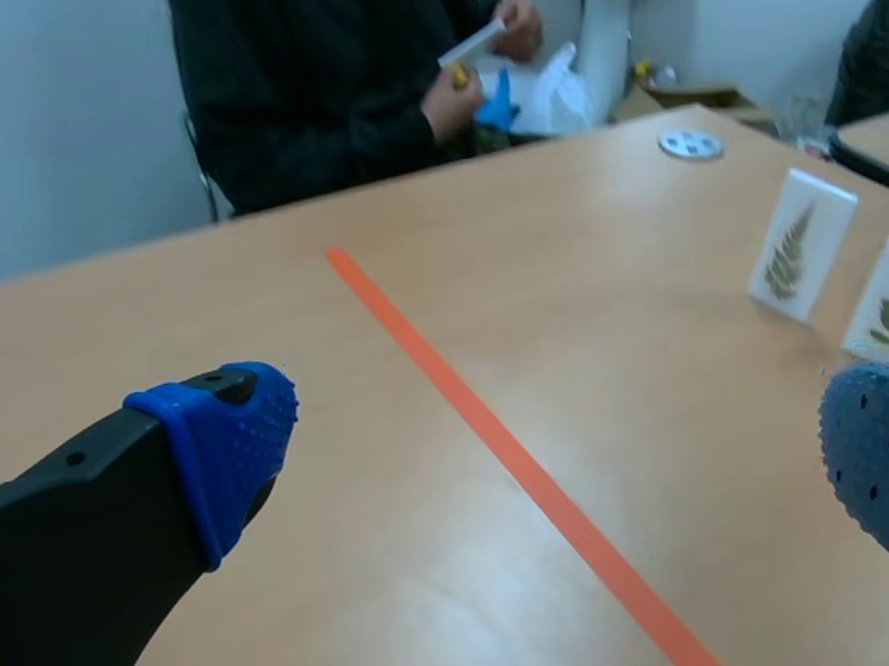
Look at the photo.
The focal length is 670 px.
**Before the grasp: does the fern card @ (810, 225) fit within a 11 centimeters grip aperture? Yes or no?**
Yes.

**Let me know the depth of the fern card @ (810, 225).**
The fern card @ (810, 225) sits about 51.2 centimeters away.

